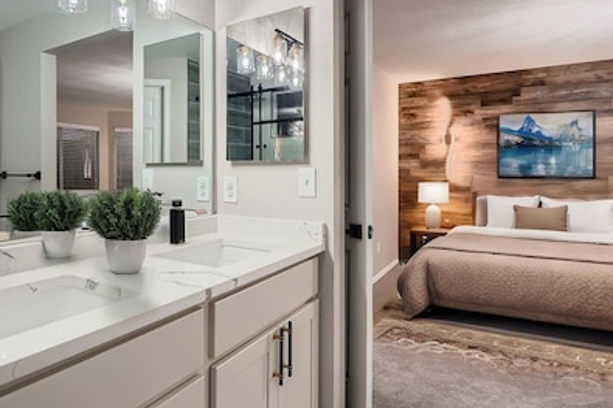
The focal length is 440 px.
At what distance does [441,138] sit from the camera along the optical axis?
5.72 m

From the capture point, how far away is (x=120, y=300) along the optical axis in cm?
108

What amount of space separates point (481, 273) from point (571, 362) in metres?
0.80

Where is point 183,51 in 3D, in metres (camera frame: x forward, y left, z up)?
(2.03, 0.60, 0.74)

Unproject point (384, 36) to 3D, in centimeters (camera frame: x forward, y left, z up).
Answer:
(389, -65, 147)

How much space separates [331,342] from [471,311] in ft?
7.70

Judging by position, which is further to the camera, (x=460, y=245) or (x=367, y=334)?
(x=460, y=245)

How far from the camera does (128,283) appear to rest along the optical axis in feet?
3.97

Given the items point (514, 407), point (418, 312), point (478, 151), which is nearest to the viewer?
point (514, 407)

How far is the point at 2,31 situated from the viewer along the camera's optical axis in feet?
4.10

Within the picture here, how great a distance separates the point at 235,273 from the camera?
1366mm

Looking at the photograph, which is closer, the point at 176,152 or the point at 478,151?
the point at 176,152

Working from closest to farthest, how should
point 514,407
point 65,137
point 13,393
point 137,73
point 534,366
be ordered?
point 13,393, point 65,137, point 137,73, point 514,407, point 534,366

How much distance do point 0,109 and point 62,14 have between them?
42 cm

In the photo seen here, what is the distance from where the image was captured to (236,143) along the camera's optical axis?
212 centimetres

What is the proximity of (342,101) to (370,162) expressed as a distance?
305 millimetres

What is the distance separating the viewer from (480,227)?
5.28 m

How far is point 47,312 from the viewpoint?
1.16 meters

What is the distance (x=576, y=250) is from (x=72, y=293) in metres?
4.02

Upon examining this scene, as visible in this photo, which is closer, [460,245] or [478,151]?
[460,245]

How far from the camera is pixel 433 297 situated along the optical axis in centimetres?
395

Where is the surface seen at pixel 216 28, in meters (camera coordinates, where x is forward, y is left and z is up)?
(2.14, 0.46, 0.89)

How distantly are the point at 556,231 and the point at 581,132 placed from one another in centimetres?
121
